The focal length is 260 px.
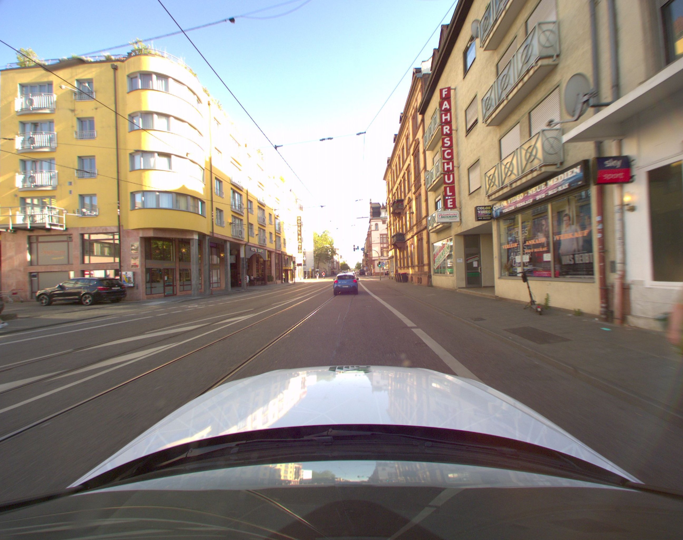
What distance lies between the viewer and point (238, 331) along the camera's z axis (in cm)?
713

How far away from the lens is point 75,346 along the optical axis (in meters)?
6.43

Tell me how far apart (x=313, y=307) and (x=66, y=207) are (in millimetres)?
20443

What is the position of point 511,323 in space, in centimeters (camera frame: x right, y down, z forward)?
(426, 139, 659)

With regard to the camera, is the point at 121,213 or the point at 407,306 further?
the point at 121,213

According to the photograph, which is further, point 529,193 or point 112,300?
point 112,300

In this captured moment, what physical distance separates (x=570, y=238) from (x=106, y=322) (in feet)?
54.1

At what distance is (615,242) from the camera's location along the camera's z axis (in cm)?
544

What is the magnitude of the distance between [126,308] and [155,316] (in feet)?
17.5

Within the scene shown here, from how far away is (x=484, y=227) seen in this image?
12.4 m

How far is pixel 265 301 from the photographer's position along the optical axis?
15.5m

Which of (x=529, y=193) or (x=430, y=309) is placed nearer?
(x=529, y=193)

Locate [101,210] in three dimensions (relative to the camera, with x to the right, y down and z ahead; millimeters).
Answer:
(-17400, -4060, 18126)

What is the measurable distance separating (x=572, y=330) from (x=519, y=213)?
192 inches

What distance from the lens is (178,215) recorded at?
60.3 feet

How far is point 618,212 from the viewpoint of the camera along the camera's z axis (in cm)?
540

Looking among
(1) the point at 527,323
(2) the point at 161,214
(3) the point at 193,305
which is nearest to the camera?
(1) the point at 527,323

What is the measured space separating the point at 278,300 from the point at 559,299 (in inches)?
533

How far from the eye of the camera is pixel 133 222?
1785cm

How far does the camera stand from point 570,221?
7179 millimetres

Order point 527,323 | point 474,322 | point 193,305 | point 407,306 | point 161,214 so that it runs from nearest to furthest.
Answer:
point 527,323 < point 474,322 < point 407,306 < point 193,305 < point 161,214

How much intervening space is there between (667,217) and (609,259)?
1313 millimetres

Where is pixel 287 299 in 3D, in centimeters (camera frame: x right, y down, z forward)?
(-384, 196, 1662)
